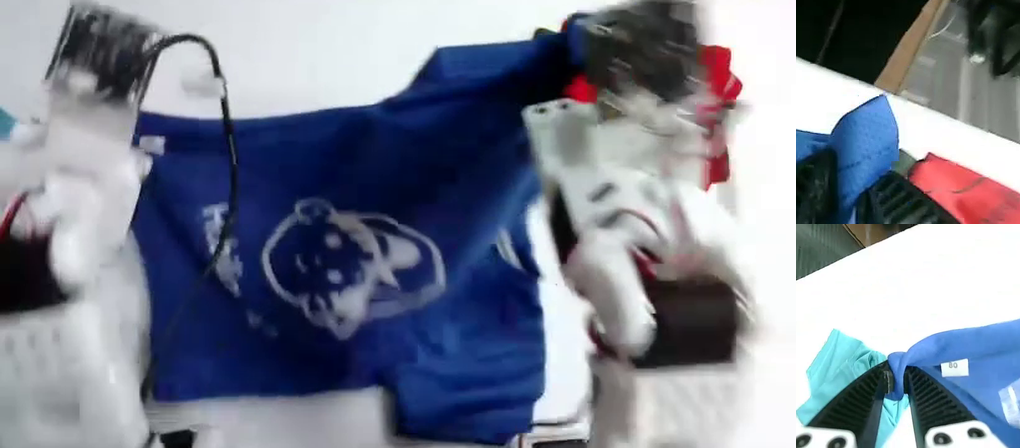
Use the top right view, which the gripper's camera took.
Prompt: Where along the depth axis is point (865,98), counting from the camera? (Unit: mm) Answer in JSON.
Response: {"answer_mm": 518}

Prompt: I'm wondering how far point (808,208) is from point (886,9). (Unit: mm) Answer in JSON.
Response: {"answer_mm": 845}

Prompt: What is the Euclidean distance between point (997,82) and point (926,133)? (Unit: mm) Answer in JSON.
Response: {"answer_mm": 1393}

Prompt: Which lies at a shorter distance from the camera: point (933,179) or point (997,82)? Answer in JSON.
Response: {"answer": "point (933,179)"}

